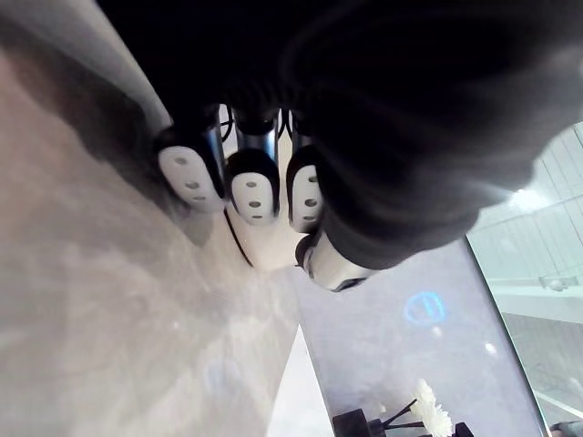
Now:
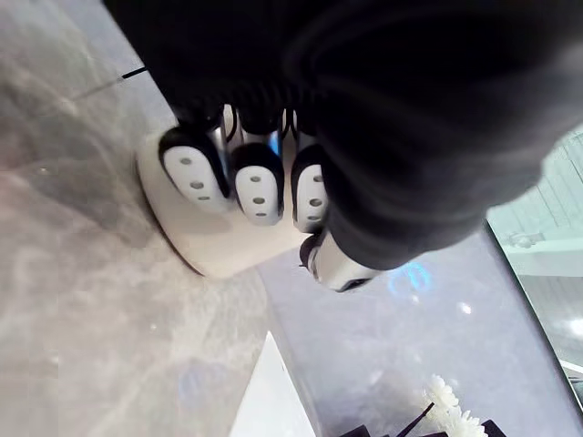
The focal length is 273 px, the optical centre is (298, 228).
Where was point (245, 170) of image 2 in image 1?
moved
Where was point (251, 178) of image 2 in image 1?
moved
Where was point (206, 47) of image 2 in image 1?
on the gripper
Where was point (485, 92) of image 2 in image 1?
on the gripper
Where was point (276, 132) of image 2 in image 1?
on the gripper
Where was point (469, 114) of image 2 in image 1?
on the gripper
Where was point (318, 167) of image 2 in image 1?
on the gripper
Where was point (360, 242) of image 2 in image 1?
on the gripper
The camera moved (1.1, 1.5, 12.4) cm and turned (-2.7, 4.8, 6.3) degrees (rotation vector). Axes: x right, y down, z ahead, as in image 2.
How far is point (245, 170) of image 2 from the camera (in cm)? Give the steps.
In image 1: it moved, so can't triangulate
Depth ≈ 9.2 cm
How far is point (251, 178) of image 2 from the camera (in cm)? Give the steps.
In image 1: it moved, so can't triangulate
Depth ≈ 9.5 cm
